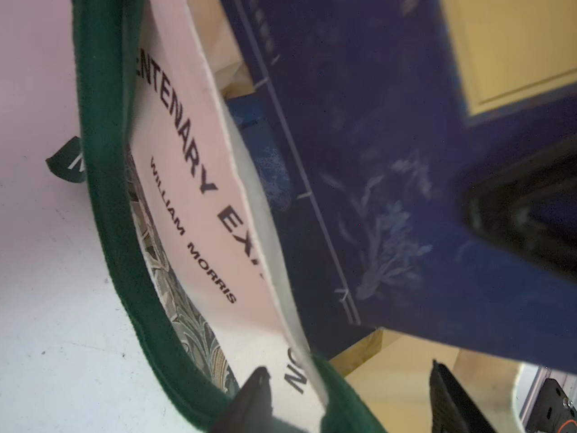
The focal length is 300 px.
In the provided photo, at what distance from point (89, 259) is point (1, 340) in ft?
0.210

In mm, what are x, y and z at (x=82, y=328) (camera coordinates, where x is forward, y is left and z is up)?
(255, 145, -76)

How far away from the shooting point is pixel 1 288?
0.821ft

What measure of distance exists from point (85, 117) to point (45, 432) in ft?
0.675

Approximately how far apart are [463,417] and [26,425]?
0.278 metres

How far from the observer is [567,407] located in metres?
0.352

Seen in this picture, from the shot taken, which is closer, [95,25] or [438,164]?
[438,164]

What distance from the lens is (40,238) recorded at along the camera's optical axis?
264 mm

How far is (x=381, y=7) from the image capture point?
0.273 ft

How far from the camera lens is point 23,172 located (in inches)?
10.74

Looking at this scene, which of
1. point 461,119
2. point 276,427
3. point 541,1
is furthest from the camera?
point 276,427

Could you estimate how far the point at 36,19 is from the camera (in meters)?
0.307

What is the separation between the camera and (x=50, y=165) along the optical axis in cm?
26.3

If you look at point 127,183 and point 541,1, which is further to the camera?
point 127,183

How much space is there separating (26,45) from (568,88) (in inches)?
15.04

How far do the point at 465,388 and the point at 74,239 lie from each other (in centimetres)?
28.3

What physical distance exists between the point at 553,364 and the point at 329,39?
127 mm

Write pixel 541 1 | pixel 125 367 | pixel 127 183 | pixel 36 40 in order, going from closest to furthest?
pixel 541 1, pixel 127 183, pixel 125 367, pixel 36 40

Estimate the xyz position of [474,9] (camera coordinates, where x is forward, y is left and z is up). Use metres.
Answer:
(0.069, -0.047, 0.050)

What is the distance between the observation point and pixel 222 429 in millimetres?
73

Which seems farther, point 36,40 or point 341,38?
point 36,40

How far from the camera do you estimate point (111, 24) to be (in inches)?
4.96

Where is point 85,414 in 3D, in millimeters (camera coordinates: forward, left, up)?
(242, 135, -128)
